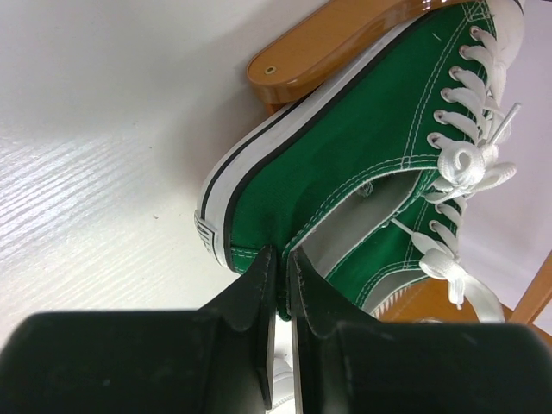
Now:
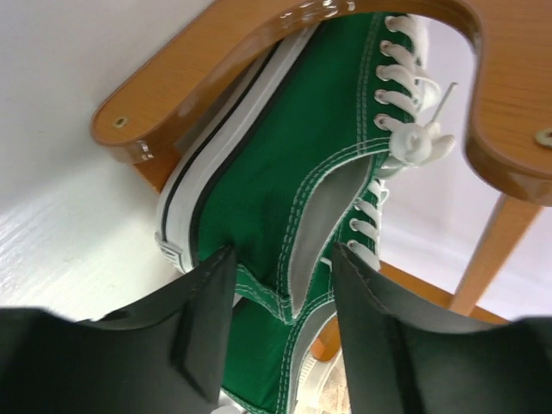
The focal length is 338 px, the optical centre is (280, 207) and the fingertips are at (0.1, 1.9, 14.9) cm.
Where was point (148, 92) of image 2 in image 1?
[294, 50]
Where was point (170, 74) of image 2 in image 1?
[312, 38]
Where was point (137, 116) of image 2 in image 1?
[284, 66]
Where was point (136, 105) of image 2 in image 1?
[284, 59]
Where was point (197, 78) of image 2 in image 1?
[338, 41]
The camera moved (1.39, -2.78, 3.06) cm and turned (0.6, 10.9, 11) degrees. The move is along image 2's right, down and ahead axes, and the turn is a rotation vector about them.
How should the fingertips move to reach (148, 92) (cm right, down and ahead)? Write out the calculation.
Same point in image 1: (294, 50)
Lens distortion: small
With the camera's turn undone = (294, 50) rotated by (-0.6, -10.9, -11) degrees = (199, 58)
Parallax in x = 199 - 148 = 51 px
Pixels from centre = 199 - 280 = -81 px
Depth = (focal length * move right - pixels from centre * move ahead) / parallax = (338 * 1.39 - (-81) * 3.06) / 51 = (469.82 - (-247.86)) / 51 = 717.68 / 51 = 14.1 cm
Right of the camera = (x - centre x) * depth / focal length = (148 - 280) * 14.1 / 338 = -5.5 cm
Down from the camera = (y - centre y) * depth / focal length = (92 - 207) * 14.1 / 338 = -4.8 cm
Offset = (right, down, depth) - fingertips = (-5.5, -4.8, 14.1) - (0.1, 1.9, 14.9) = (-5.6, -6.7, -0.8) cm
Between the fingers? no
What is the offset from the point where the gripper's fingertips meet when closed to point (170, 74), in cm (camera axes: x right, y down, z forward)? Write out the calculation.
Same point in image 1: (312, 38)
Lens distortion: small
With the camera's turn undone = (312, 38) rotated by (-0.6, -10.9, -11) degrees = (215, 44)
Parallax in x = 215 - 170 = 45 px
Pixels from centre = 215 - 280 = -65 px
Depth = (focal length * move right - pixels from centre * move ahead) / parallax = (338 * 1.39 - (-65) * 3.06) / 45 = (469.82 - (-198.9)) / 45 = 668.72 / 45 = 14.9 cm
Right of the camera = (x - centre x) * depth / focal length = (170 - 280) * 14.9 / 338 = -4.8 cm
Down from the camera = (y - centre y) * depth / focal length = (74 - 207) * 14.9 / 338 = -5.9 cm
Offset = (right, down, depth) - fingertips = (-4.8, -5.9, 14.9) - (0.1, 1.9, 14.9) = (-4.9, -7.8, 0.0) cm
Between the fingers? no
